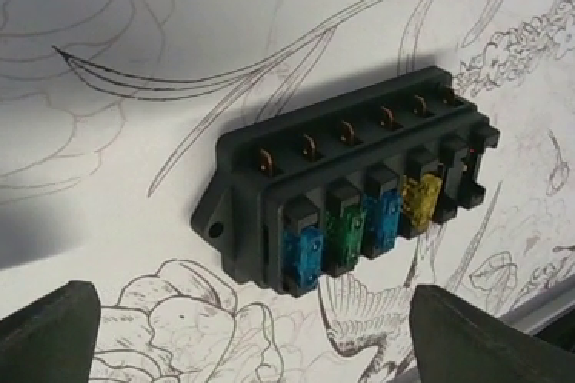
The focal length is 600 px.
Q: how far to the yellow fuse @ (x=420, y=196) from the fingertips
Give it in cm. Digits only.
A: 7.3
